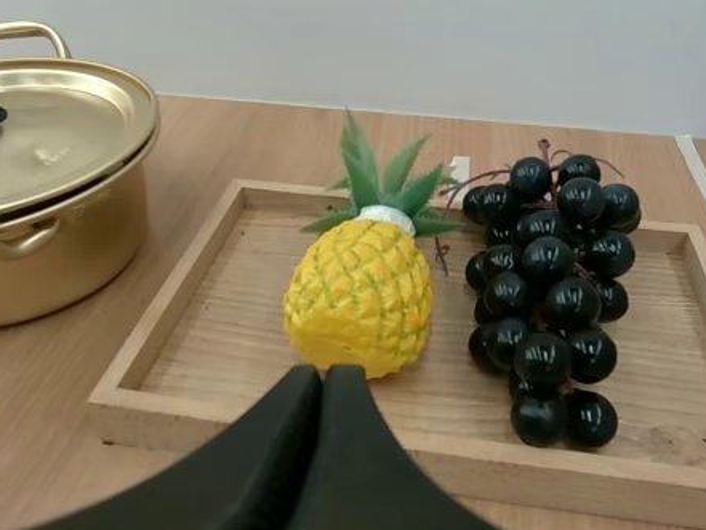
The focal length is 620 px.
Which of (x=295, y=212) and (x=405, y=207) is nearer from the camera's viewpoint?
(x=405, y=207)

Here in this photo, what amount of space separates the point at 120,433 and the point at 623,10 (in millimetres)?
391

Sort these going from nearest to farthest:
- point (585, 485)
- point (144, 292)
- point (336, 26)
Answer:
point (585, 485), point (144, 292), point (336, 26)

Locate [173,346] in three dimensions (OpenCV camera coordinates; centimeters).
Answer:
(-8.0, 3.6, 28.7)

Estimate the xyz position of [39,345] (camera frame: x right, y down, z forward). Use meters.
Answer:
(-0.145, 0.037, 0.302)

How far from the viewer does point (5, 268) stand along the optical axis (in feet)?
0.910

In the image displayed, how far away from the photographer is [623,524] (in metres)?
0.224

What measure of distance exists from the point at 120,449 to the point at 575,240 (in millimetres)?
208

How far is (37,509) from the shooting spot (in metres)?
0.239

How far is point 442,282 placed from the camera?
31.4 cm

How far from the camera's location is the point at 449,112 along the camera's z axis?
47.1 cm

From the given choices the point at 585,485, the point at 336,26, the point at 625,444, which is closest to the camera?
the point at 585,485

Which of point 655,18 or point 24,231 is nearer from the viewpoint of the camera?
point 24,231

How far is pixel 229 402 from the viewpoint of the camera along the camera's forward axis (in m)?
0.262

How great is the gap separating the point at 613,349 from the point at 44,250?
242 millimetres

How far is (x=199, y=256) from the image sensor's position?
1.023ft

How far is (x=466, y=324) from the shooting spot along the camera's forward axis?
0.960 feet

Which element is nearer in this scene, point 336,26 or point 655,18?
point 655,18

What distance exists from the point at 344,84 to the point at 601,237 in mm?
269

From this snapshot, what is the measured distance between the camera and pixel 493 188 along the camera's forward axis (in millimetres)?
304

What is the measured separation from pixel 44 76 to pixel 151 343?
192 mm

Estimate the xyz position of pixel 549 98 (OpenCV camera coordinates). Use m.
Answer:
(0.147, -0.125, 0.448)

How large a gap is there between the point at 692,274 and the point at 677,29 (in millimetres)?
196
